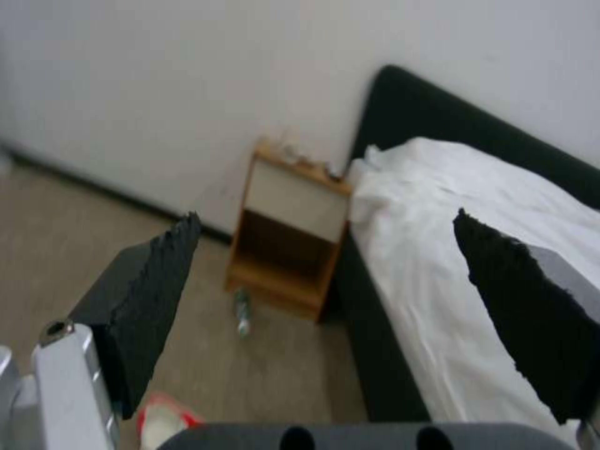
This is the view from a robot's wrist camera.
The camera's distance to point (586,120) is greater than its distance to point (416,177) by 0.48 metres.
The camera's distance to point (65,102) is greater than its distance to point (445,322) by 0.80 metres.
The estimated depth of point (425,30) from the camera is 1.29 metres.
